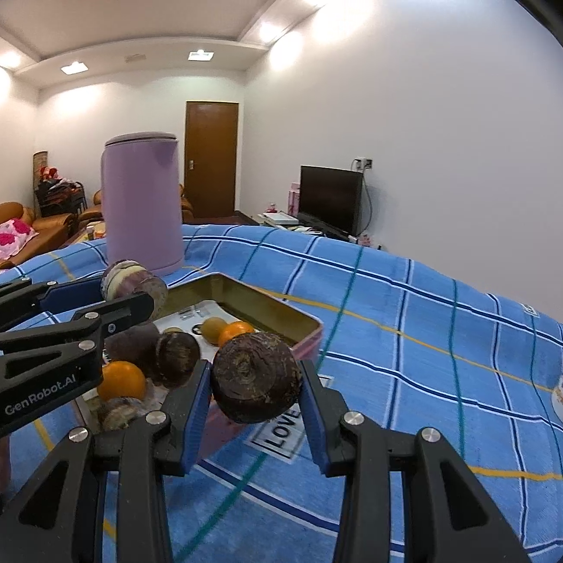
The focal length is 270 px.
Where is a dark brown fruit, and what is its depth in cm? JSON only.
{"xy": [254, 374], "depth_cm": 10.4}
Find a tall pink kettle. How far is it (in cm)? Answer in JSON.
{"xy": [141, 208], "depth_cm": 34.9}
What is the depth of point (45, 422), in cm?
14.8
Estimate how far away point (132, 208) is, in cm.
34.6
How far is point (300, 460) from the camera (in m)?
0.153
